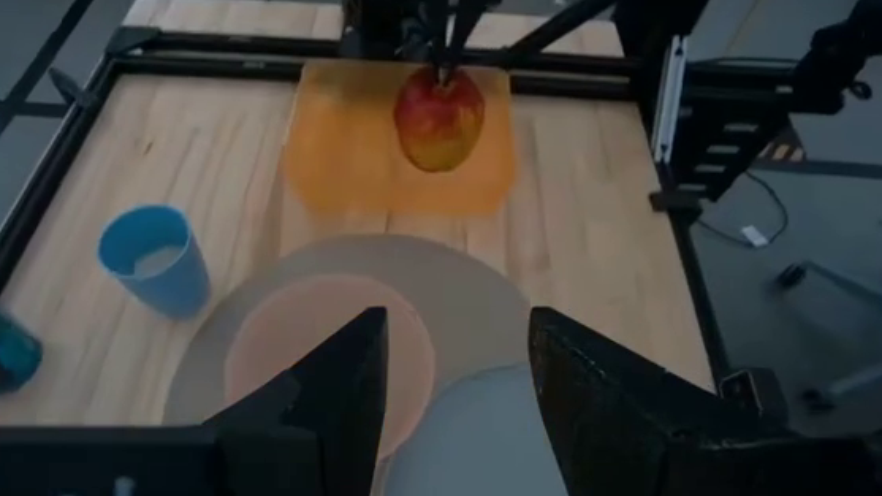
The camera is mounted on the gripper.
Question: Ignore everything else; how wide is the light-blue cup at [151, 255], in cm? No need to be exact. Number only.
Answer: 7

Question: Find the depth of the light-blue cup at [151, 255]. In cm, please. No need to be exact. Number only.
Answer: 49

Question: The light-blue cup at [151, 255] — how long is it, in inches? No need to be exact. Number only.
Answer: 4

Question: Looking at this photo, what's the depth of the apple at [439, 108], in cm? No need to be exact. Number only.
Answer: 45

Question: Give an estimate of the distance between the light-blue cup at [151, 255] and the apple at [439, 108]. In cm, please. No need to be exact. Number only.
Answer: 31

